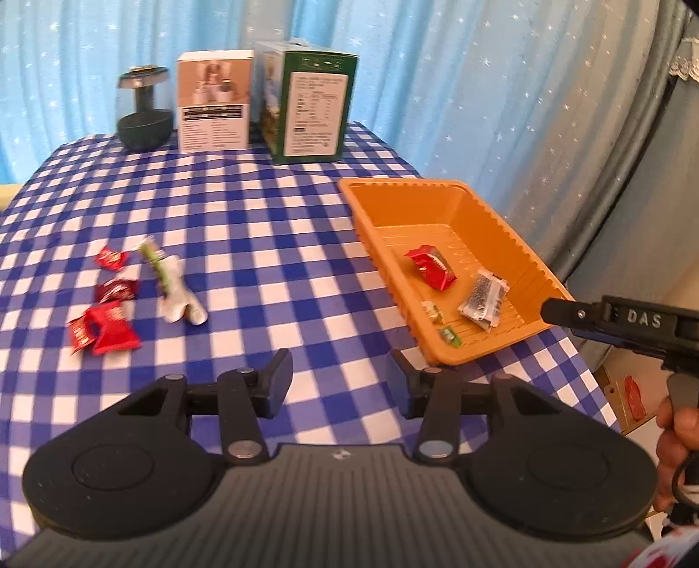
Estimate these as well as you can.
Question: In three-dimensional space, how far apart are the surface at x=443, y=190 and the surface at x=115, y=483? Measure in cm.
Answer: 49.0 cm.

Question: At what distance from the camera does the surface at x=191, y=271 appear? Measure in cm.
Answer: 33.7 cm.

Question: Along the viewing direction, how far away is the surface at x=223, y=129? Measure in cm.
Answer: 52.8 cm.

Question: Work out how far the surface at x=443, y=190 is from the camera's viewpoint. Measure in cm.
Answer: 45.8 cm.

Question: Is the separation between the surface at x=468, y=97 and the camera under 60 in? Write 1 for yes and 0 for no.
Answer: 1

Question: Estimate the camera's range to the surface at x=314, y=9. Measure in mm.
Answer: 623 mm.

